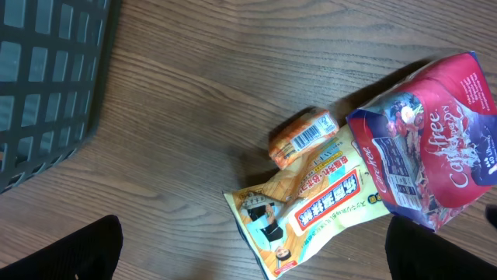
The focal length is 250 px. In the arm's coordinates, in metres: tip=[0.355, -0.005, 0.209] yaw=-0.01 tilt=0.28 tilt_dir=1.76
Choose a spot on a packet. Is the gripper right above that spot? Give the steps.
Packet: pixel (423, 127)
Spot straight below the gripper: (259, 136)
Gap right in the image ~ 0.144 m
Gap up in the image ~ 0.023 m
Image right, in the arm's axes = (cos(yaw), sin(yaw)) = (cos(-0.01), sin(-0.01)) = (1.000, -0.010)
Image up, in the arm's axes = (-sin(yaw), cos(yaw)) = (0.010, 1.000)
Move = gap right * image right + gap up * image up = 0.144 * (1.000, -0.010) + 0.023 * (0.010, 1.000) = (0.144, 0.022) m
Target = tip + move = (0.355, -0.005) + (0.144, 0.022) = (0.499, 0.017) m
Distance to move = sqrt(0.144**2 + 0.022**2) = 0.146 m
Lined up (within 0.02 m)? 0.146 >= 0.02, so no
